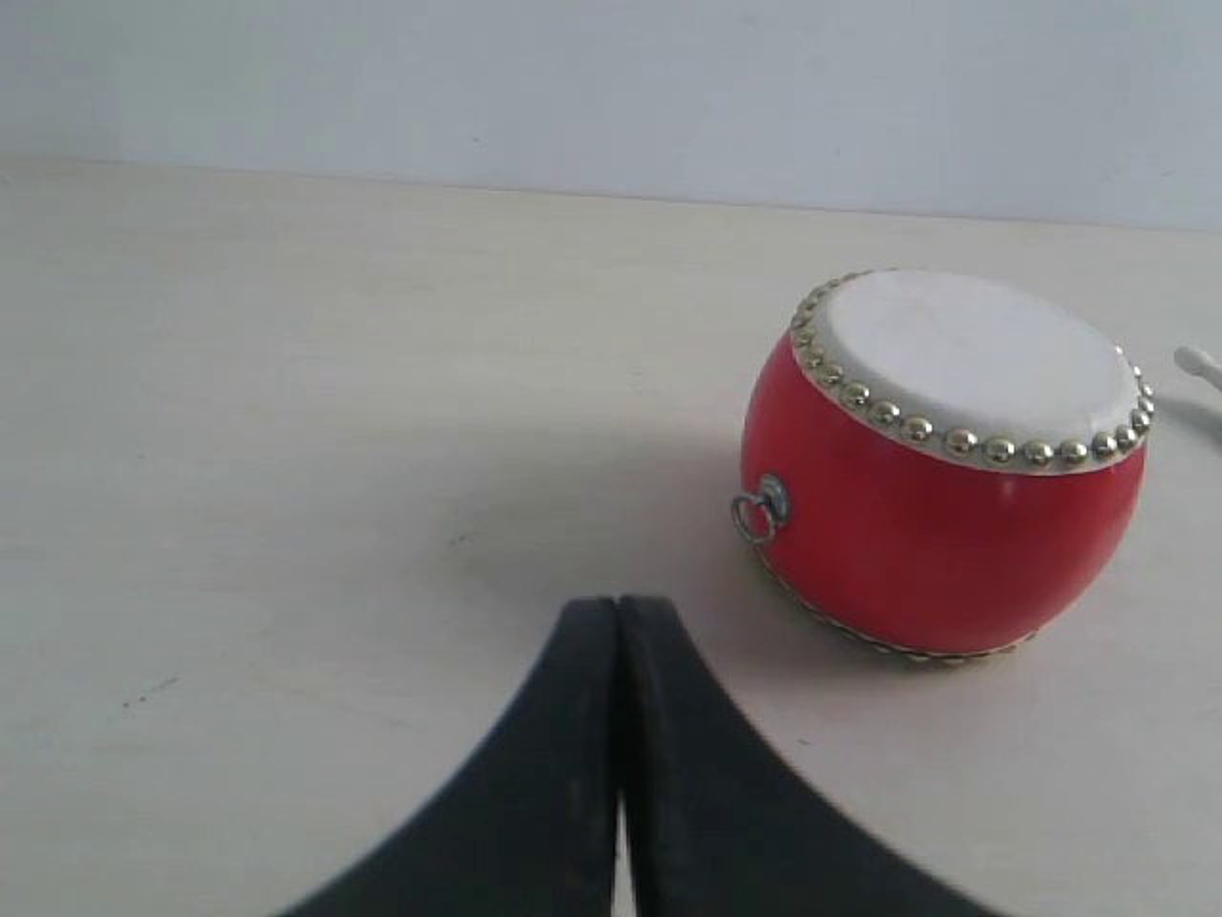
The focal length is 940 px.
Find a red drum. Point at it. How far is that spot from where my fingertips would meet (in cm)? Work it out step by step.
Where the fingertips would meet: pixel (620, 664), depth ≈ 12.0 cm
Red drum: pixel (944, 438), depth ≈ 28.7 cm
Ahead = object depth − fingertip depth = 28.7 − 12.0 = 16.7 cm
Right of the fingertips ≈ 10.1 cm
Down from the fingertips ≈ -2.5 cm
Straight-line distance = √(ahead² + right² + down²) = √(16.7² + 10.1² + (-2.5)²) = 19.7 cm
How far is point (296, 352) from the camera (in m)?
0.471
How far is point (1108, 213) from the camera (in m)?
0.712
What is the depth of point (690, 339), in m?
0.519
